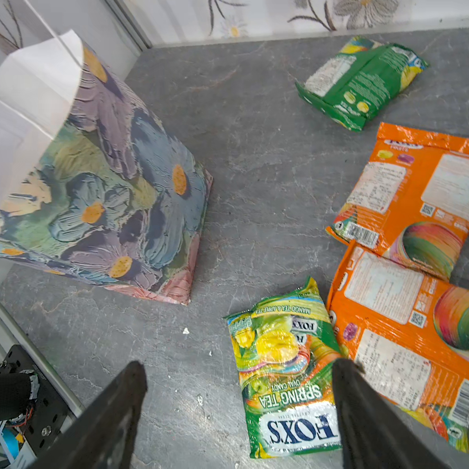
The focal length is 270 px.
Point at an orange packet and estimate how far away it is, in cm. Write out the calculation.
Location: (430, 174)
Edges: (386, 257), (449, 135)
Span in pixels = sqrt((449 - 386)**2 + (257 - 135)**2) = 137 px
Real span ~ 15.4 cm
Distance from the camera = focal length * real span / span in pixels = 270 * 15.4 / 137 = 30.4 cm
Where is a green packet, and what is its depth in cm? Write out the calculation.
Location: (357, 82)
Edges: (322, 112), (394, 43)
Span in pixels = sqrt((394 - 322)**2 + (112 - 43)**2) = 100 px
Real span ~ 13.9 cm
Distance from the camera = focal length * real span / span in pixels = 270 * 13.9 / 100 = 37.5 cm
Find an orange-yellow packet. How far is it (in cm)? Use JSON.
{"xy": [422, 331], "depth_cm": 25.1}
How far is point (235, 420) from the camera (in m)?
0.316
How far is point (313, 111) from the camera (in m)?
0.433
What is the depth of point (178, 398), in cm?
35.4
